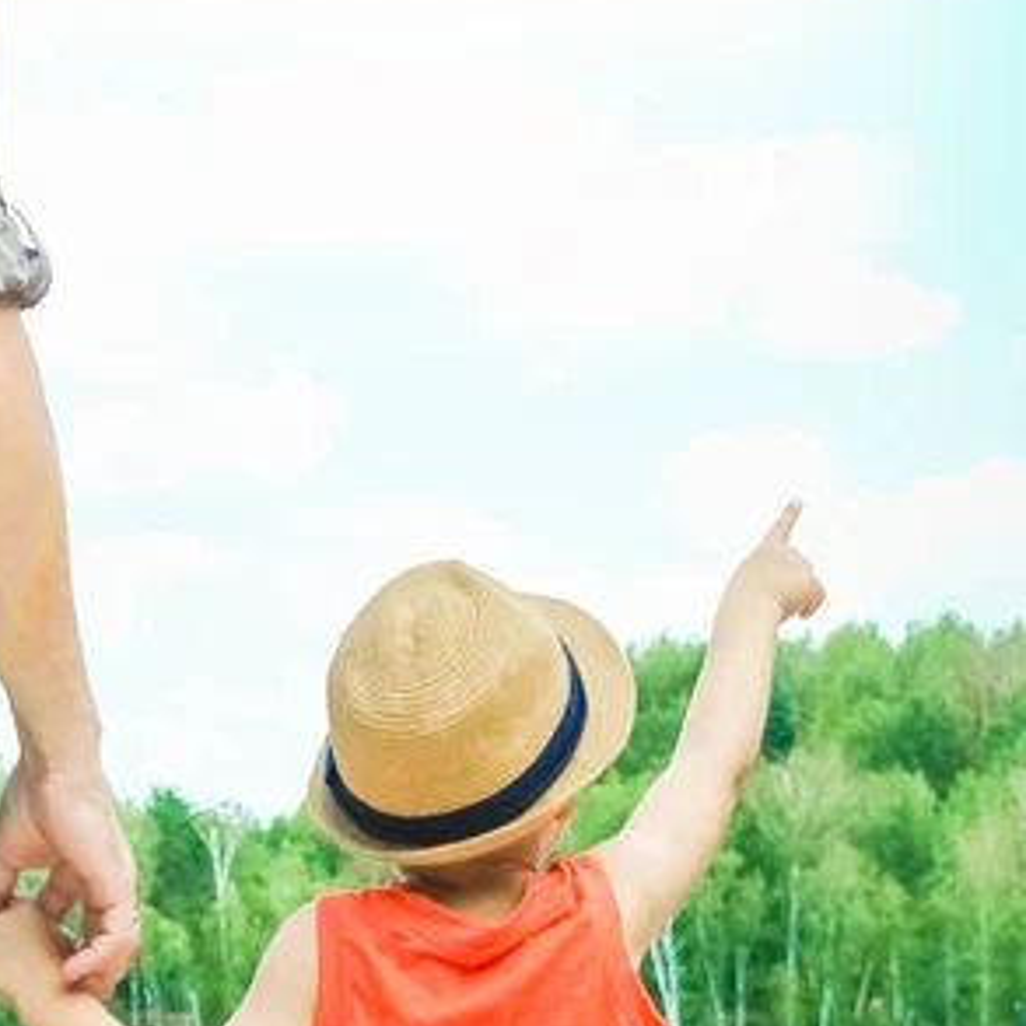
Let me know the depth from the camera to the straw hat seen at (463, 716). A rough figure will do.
11 ft.

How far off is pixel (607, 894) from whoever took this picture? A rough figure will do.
11 ft.

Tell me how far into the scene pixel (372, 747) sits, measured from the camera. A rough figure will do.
11 ft.

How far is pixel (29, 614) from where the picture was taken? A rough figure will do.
10 ft.

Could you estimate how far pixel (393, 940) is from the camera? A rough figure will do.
11 ft.

